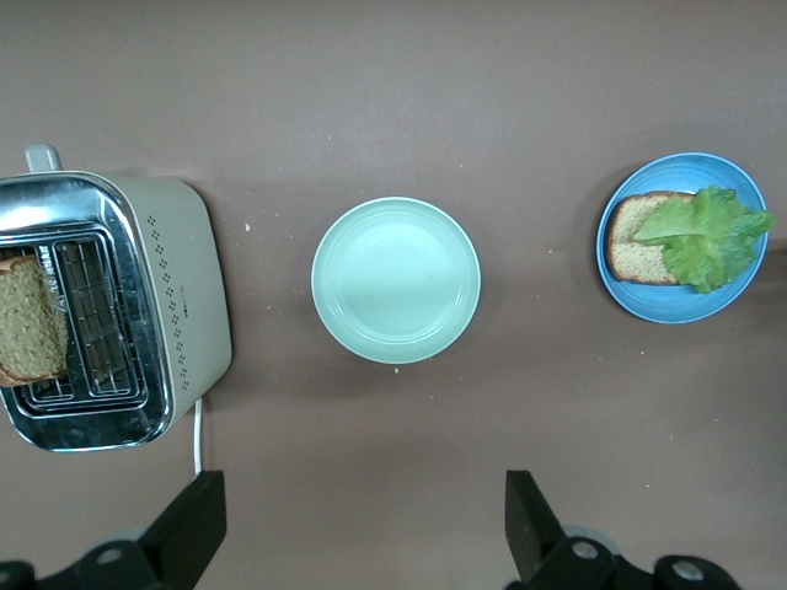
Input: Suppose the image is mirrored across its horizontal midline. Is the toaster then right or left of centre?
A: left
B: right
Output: A
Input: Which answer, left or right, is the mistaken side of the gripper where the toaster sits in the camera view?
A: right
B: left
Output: A
